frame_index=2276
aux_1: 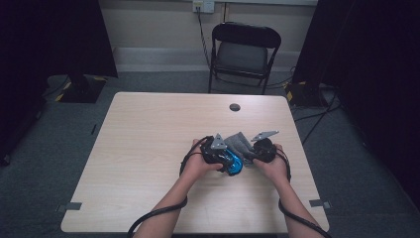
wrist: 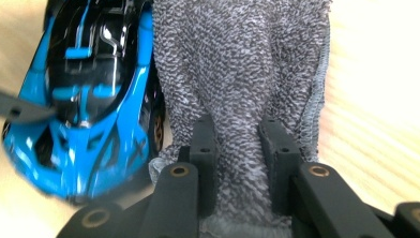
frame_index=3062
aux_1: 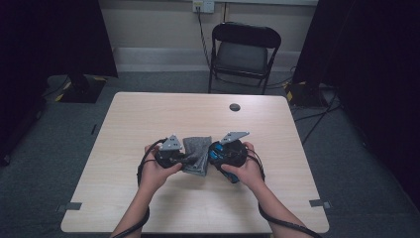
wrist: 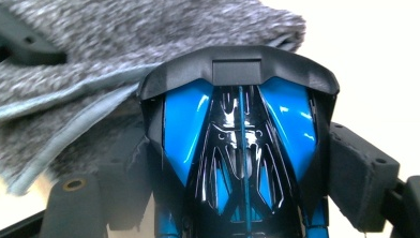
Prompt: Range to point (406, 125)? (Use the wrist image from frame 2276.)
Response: Approximately 123 mm.

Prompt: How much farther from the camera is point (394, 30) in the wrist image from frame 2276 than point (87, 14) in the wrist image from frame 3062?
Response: 58 mm.

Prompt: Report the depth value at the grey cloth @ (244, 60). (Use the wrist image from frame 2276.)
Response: Approximately 86 mm.

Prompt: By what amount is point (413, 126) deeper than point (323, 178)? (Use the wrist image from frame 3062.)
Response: Approximately 94 mm.

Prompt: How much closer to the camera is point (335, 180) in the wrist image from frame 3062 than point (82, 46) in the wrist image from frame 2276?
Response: 32 mm.

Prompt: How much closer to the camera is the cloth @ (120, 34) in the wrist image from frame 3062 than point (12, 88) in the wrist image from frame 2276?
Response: 48 mm.

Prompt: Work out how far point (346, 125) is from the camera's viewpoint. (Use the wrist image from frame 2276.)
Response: Approximately 124 mm.

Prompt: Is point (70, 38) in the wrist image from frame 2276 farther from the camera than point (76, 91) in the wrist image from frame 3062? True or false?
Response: True.

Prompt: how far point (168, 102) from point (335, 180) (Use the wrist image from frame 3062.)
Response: Approximately 60 mm.

